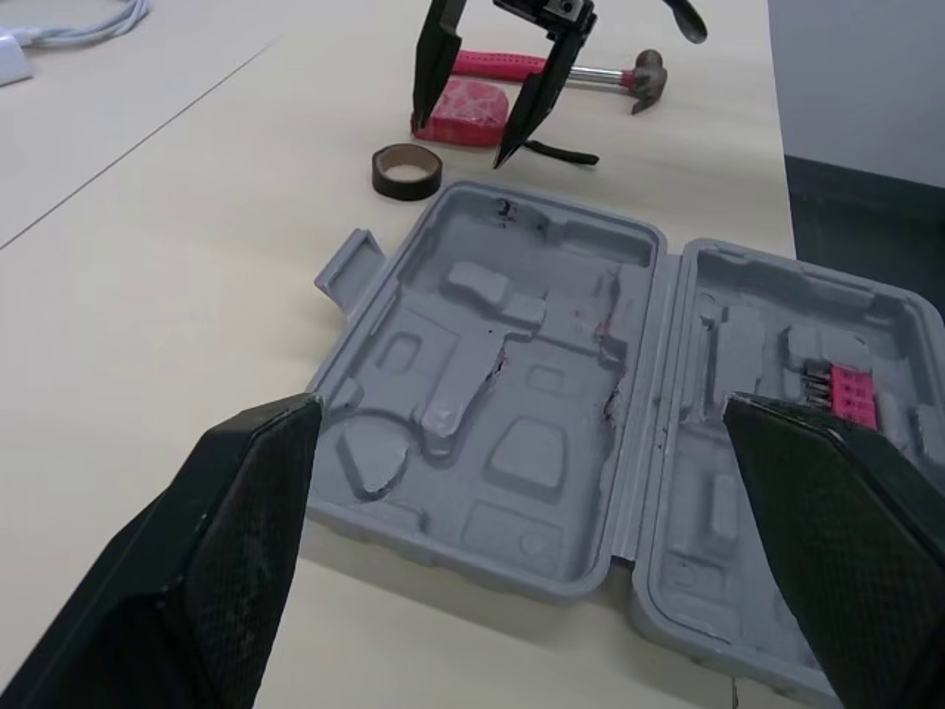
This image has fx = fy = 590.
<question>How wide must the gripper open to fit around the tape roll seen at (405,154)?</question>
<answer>4.0 cm</answer>
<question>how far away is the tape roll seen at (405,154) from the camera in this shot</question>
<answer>35.8 cm</answer>
